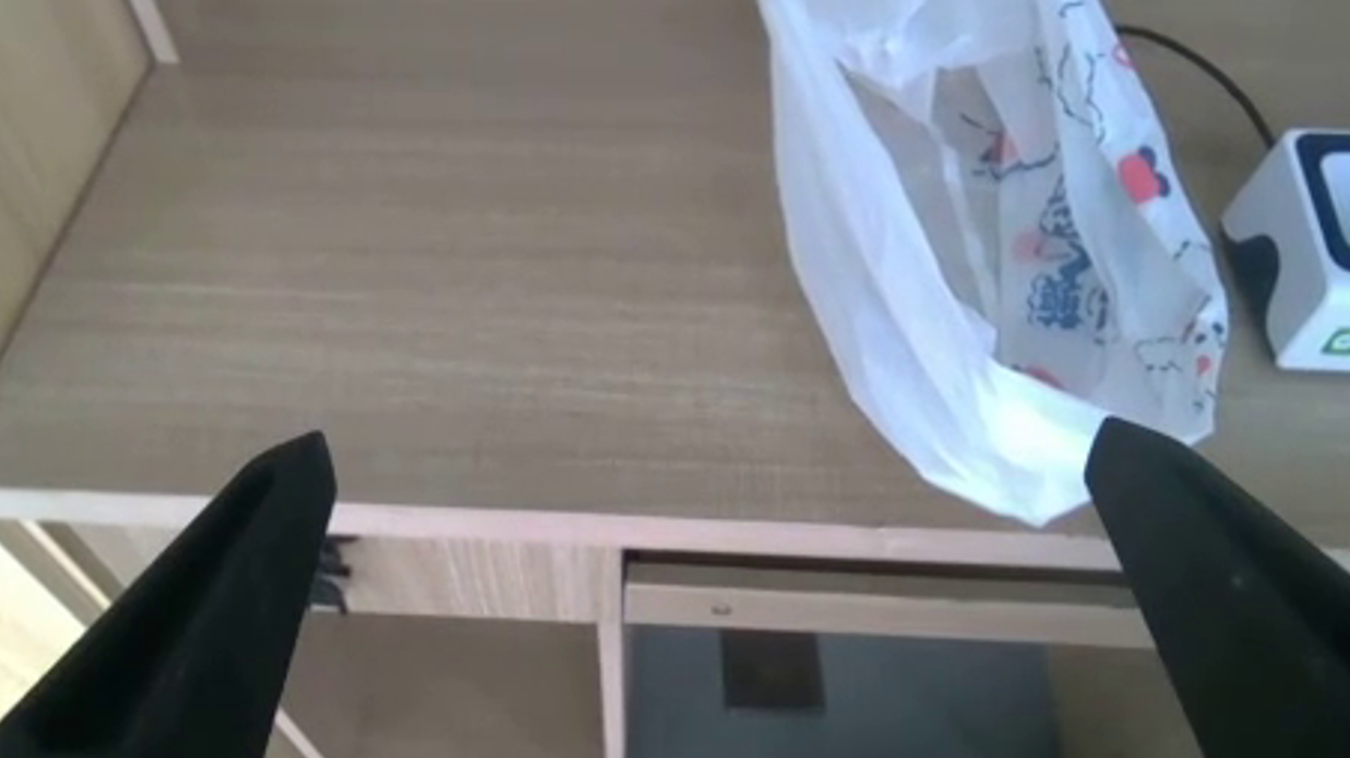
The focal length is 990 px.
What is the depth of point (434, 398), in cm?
47.5
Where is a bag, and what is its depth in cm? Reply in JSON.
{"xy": [996, 240], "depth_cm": 53.0}
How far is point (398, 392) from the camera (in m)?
0.478
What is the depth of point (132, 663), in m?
0.090
